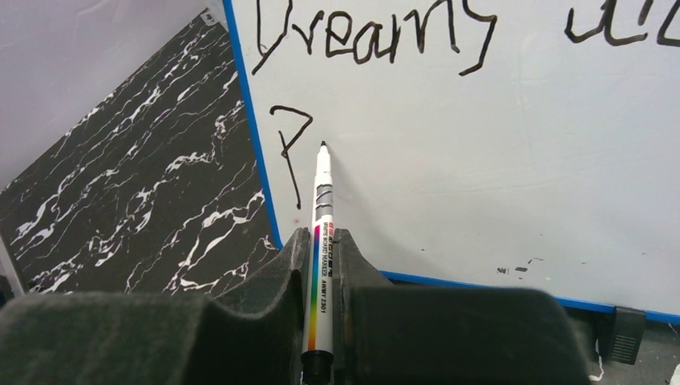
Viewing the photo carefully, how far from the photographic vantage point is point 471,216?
202 millimetres

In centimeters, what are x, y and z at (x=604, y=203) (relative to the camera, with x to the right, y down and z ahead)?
(13.4, 0.4, 17.5)

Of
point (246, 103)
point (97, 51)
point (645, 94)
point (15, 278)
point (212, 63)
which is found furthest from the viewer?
point (97, 51)

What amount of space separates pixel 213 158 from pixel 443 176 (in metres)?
0.282

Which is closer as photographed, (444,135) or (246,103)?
(444,135)

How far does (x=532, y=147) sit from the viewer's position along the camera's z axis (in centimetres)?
17.5

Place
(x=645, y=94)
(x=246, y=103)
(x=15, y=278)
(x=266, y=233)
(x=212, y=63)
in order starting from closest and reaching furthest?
(x=645, y=94) → (x=246, y=103) → (x=266, y=233) → (x=15, y=278) → (x=212, y=63)

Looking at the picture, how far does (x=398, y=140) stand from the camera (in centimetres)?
19.6

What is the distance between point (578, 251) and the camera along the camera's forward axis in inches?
7.47

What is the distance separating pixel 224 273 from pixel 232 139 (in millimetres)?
161

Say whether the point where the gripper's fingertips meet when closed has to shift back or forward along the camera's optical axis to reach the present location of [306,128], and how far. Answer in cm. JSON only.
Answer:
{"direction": "forward", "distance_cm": 6.3}

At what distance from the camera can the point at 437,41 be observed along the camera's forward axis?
0.167 m

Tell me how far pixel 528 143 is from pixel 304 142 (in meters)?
0.125

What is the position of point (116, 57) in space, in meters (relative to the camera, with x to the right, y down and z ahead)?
(-0.359, -0.223, 0.553)

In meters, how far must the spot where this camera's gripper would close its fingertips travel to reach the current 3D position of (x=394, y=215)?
0.082

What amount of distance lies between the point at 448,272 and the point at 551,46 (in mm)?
138

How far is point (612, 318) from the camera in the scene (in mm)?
190

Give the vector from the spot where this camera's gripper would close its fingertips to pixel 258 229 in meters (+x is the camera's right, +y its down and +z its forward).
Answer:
(-0.068, 0.014, 0.175)

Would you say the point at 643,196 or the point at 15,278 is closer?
the point at 643,196

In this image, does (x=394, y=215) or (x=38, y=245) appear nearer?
(x=394, y=215)

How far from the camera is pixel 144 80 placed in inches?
20.72

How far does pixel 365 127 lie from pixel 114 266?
31.3cm

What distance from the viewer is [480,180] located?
191mm

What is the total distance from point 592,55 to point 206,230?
0.324 metres

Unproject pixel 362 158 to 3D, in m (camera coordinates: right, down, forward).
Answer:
(0.013, -0.022, 0.208)

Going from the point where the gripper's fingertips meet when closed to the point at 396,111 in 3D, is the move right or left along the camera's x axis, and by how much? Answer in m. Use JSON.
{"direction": "right", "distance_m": 0.038}

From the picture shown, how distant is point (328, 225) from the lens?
148mm
